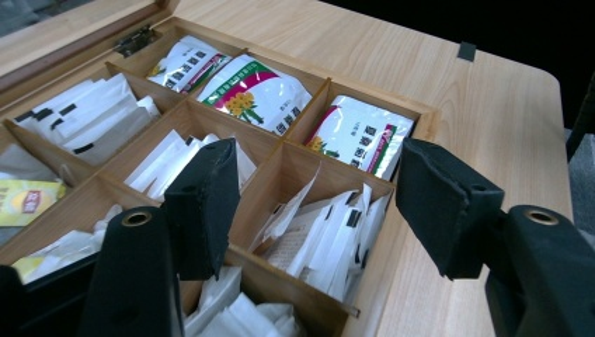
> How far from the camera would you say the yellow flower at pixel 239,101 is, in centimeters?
I'd say 20.5 cm.
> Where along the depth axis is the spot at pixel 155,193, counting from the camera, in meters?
Close to 0.170 m.
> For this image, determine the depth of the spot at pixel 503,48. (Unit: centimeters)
The spot at pixel 503,48 sits about 58.9 cm away.
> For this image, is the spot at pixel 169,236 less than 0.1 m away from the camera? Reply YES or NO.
YES.
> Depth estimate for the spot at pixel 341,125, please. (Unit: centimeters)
20.7 cm.
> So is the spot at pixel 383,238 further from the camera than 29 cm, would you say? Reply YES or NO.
NO.
